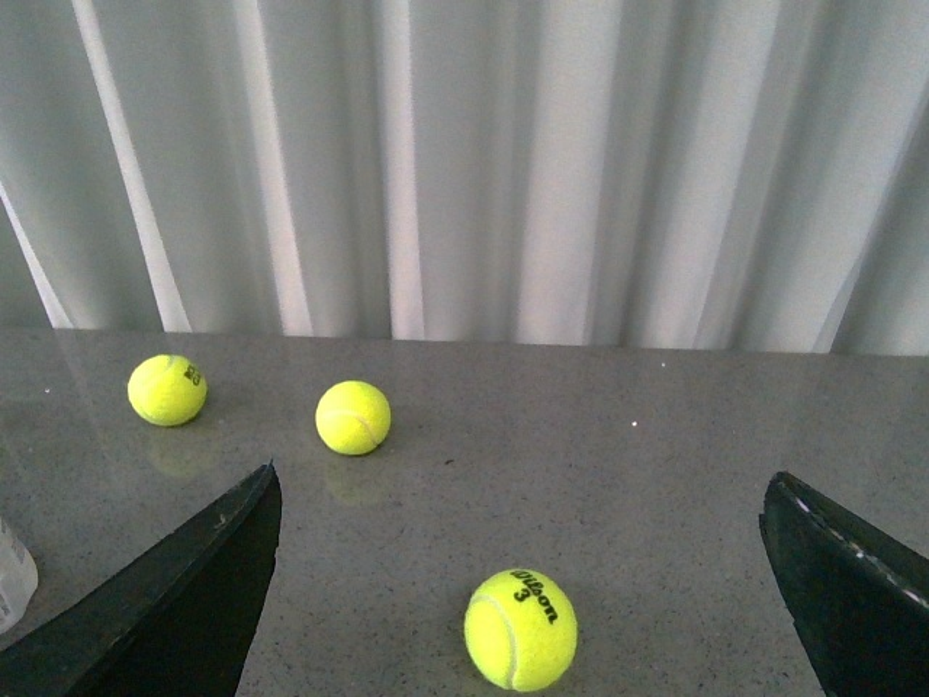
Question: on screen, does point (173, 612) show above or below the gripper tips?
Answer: below

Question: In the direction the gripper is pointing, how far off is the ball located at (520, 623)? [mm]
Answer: 129

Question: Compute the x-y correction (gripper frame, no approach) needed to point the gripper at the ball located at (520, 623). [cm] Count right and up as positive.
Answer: [2.3, -22.3]

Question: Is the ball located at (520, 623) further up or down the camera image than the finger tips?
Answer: down

